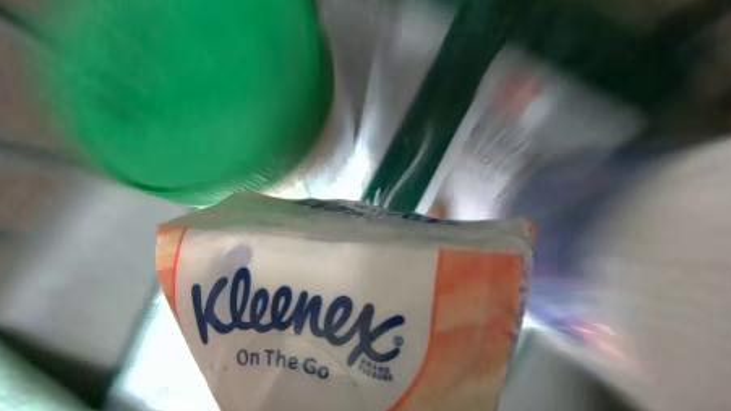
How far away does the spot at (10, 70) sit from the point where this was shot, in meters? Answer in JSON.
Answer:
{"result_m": 0.137}
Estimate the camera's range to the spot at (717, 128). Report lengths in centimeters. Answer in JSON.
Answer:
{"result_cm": 20.4}
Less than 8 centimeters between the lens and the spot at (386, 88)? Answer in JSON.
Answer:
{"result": false}
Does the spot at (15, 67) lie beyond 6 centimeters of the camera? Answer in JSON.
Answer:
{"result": true}
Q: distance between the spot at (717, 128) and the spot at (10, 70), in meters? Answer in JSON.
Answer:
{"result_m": 0.236}
